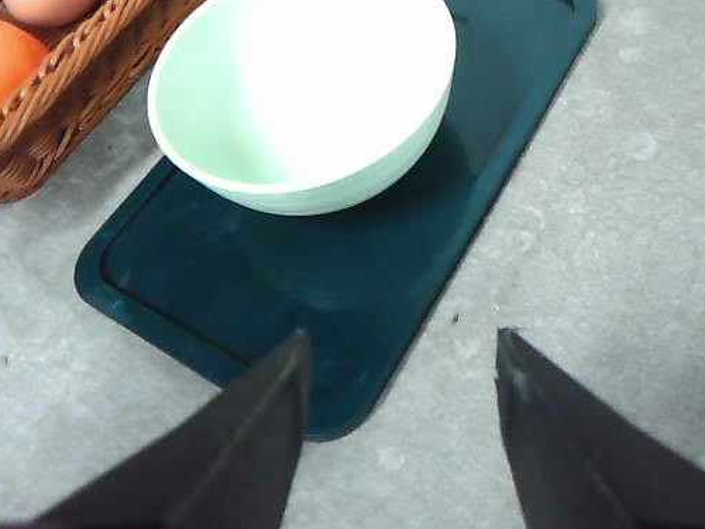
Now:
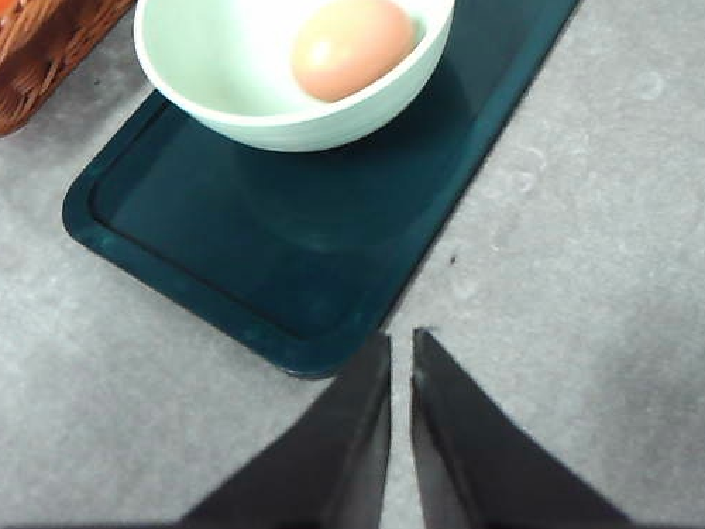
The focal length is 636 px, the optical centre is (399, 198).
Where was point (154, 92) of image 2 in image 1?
[164, 158]
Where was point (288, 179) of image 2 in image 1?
[294, 240]
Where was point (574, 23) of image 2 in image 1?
[568, 86]
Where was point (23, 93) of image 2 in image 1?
[38, 159]
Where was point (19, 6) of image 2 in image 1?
[37, 79]
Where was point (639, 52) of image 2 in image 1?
[631, 114]
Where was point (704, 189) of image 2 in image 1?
[699, 247]
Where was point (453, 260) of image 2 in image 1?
[455, 319]
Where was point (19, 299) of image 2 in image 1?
[30, 362]
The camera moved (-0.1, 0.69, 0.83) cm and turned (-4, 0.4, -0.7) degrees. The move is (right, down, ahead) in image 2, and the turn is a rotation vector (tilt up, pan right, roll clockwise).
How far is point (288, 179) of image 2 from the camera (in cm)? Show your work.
Same point in image 1: (294, 240)
Lens distortion: small
With the camera's turn undone = (294, 240) rotated by (4, -0.4, 0.7) degrees = (289, 194)
Parallax in y = 194 - 179 = 15 px
Pixels from centre = 194 - 198 = -4 px
Depth = (focal length * move down - pixels from centre * move ahead) / parallax = (636 * 0.69 - (-4) * 0.83) / 15 = (438.84 - (-3.32)) / 15 = 442.16 / 15 = 29.5 cm
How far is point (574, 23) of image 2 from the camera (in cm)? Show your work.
Same point in image 1: (568, 86)
Lens distortion: small
With the camera's turn undone = (568, 86) rotated by (4, -0.4, 0.7) degrees = (567, 42)
Parallax in y = 42 - 23 = 19 px
Pixels from centre = 42 - 198 = -156 px
Depth = (focal length * move down - pixels from centre * move ahead) / parallax = (636 * 0.69 - (-156) * 0.83) / 19 = (438.84 - (-129.48)) / 19 = 568.32 / 19 = 29.9 cm
